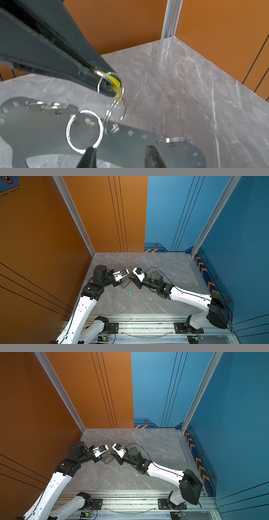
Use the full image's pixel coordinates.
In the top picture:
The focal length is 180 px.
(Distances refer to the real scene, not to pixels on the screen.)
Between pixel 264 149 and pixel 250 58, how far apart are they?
24.0cm

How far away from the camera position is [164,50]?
70.9 centimetres

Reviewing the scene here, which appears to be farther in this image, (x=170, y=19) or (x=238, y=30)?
(x=170, y=19)

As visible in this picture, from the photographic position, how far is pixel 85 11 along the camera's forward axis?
0.549 metres

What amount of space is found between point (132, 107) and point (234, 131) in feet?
0.832

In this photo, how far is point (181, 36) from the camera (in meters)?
0.767

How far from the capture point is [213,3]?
1.950 ft

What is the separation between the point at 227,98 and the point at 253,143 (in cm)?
12.9

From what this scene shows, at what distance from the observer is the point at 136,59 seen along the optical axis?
0.650 m

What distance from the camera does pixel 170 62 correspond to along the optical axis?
655 mm

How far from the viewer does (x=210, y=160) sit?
425 mm

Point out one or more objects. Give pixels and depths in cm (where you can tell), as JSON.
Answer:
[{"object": "silver ring", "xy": [67, 132]}, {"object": "held key", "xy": [116, 88], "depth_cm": 11.5}]

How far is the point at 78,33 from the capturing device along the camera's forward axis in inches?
3.87

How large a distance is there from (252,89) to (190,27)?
0.942ft

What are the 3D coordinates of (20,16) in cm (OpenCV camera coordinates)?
(-6.1, -3.4, 8.7)

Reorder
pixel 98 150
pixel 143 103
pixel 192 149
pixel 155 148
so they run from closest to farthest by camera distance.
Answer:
pixel 155 148
pixel 98 150
pixel 192 149
pixel 143 103

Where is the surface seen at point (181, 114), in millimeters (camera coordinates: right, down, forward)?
(119, 69, 501)

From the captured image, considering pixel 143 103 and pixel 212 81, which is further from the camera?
pixel 212 81
